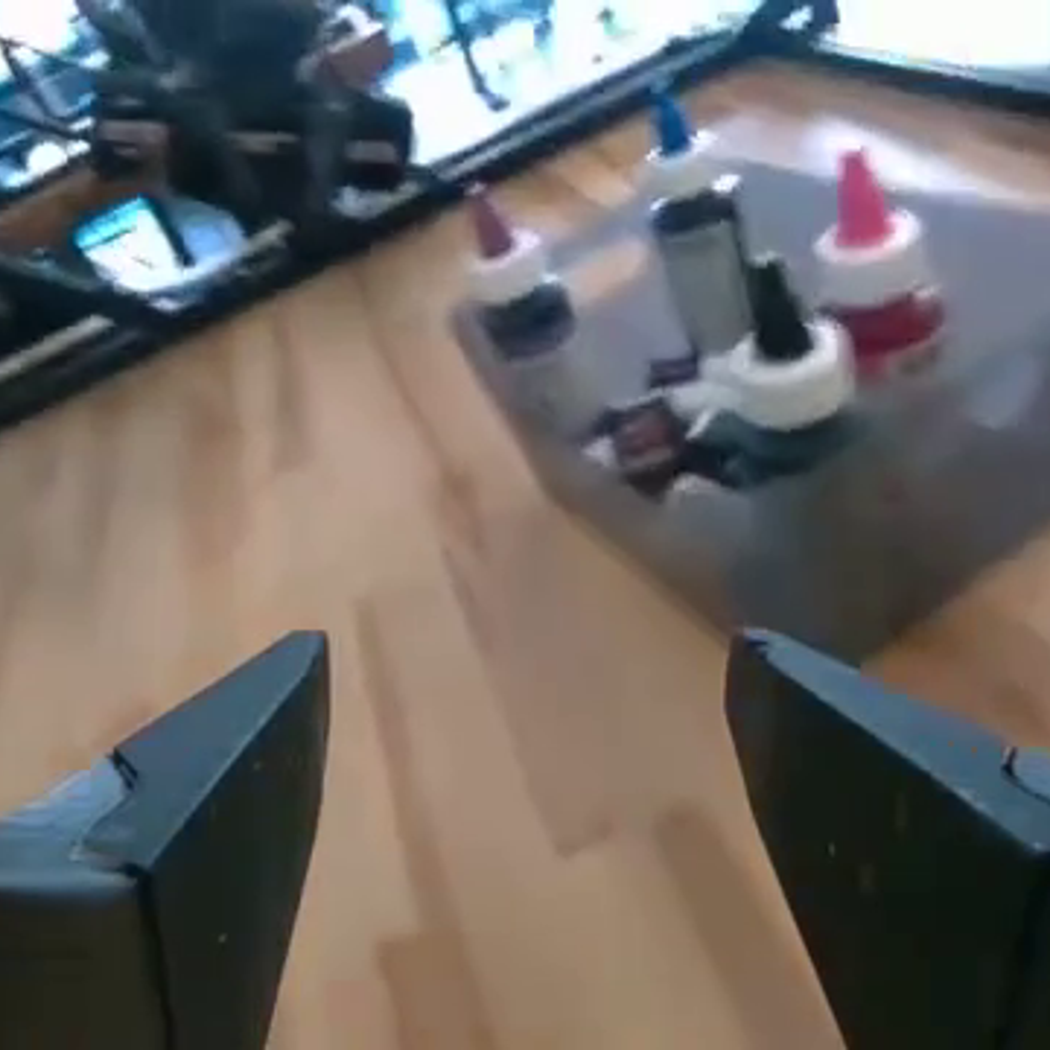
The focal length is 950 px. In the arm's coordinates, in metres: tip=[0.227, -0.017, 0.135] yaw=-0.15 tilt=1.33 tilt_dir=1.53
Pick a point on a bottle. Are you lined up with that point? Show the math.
Bottle: at (882, 296)
Where the gripper would land if lowered straight down: below the image
Gap right in the image ~ 0.087 m
Gap up in the image ~ 0.172 m
Image right, in the arm's axes = (cos(yaw), sin(yaw)) = (cos(-0.15), sin(-0.15)) = (0.989, -0.149)
Image up, in the arm's axes = (-sin(yaw), cos(yaw)) = (0.149, 0.989)
Move = gap right * image right + gap up * image up = 0.087 * (0.989, -0.149) + 0.172 * (0.149, 0.989) = (0.112, 0.157) m
Goal = tip + move = (0.227, -0.017) + (0.112, 0.157) = (0.339, 0.140) m
Distance to move = sqrt(0.112**2 + 0.157**2) = 0.193 m
Lined up (within 0.02 m)? 0.193 >= 0.02, so no
